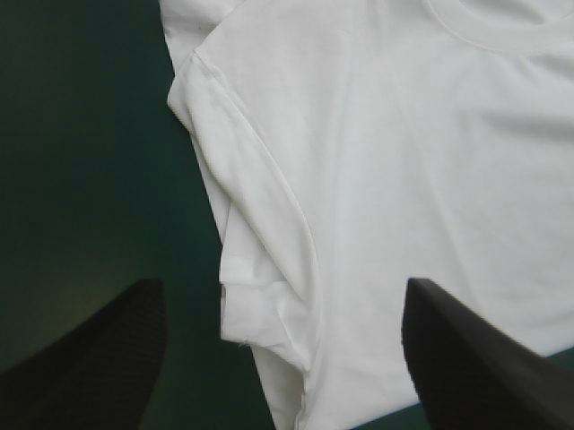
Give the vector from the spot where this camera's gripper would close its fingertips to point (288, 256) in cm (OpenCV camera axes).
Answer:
(0.2, 1.2, 18.2)

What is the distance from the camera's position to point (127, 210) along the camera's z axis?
0.32 m

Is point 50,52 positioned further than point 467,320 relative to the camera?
Yes

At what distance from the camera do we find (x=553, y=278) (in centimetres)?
32.3

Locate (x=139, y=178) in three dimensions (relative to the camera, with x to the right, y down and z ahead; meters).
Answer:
(-0.103, -0.010, 0.317)

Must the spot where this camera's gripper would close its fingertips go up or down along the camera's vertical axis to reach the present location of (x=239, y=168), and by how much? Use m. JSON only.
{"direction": "up", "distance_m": 0.049}

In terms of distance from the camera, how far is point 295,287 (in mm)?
297

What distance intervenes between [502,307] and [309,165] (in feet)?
0.56

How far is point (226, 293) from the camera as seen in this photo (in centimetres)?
28.7

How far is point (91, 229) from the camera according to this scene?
1.025 ft

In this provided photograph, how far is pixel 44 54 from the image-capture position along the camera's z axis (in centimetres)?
32.1

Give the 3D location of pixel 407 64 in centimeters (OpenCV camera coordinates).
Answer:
(9.1, -9.4, 32.8)

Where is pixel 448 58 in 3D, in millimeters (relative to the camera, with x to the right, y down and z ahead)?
(122, -99, 329)

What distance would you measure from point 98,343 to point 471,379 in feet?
0.23

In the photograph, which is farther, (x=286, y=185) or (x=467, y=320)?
(x=286, y=185)

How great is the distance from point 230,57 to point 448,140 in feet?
0.56

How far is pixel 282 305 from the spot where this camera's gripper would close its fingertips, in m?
0.18

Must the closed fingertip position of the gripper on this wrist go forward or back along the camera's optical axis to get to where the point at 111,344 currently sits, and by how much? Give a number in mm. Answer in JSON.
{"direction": "back", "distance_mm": 34}

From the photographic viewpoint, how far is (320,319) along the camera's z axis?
28.9 centimetres

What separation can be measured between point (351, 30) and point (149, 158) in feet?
0.57

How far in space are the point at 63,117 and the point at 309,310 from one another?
0.718ft

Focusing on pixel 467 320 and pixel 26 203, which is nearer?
pixel 467 320

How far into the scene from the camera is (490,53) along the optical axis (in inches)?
13.01

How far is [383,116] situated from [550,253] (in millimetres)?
157

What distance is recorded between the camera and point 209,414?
1.004 ft
